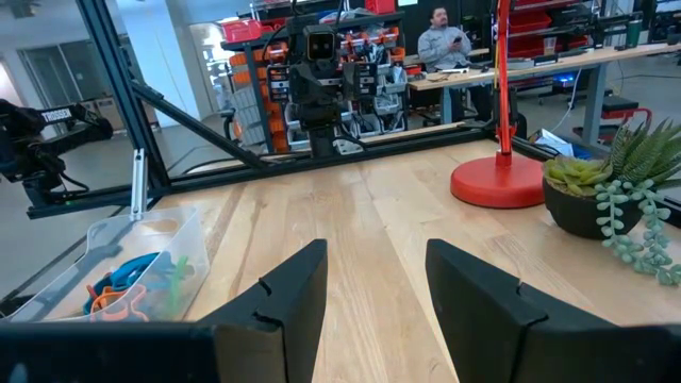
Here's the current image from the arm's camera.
[request] Please say if the plant seen at (644, 160) is on the left or right of the tool.
[reply] right
[request] How far ahead along the tool axis is the plant seen at (644, 160) from the TCP?
[reply] 221 millimetres
